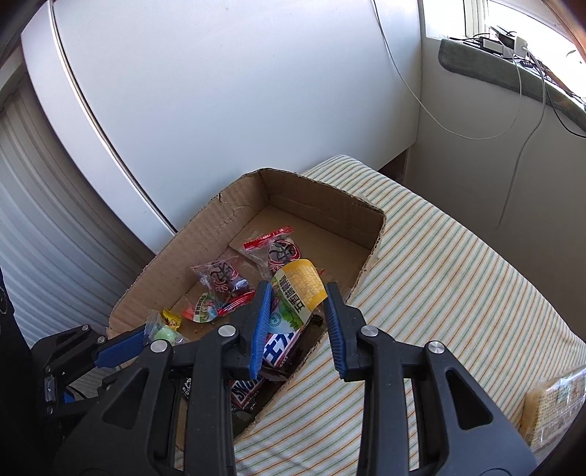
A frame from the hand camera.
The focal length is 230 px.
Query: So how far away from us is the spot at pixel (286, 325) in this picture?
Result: 10.6 centimetres
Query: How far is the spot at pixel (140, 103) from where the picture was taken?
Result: 15.6 centimetres
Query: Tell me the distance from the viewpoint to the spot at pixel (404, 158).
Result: 60.7 centimetres
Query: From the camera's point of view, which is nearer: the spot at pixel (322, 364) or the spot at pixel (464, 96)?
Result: the spot at pixel (322, 364)
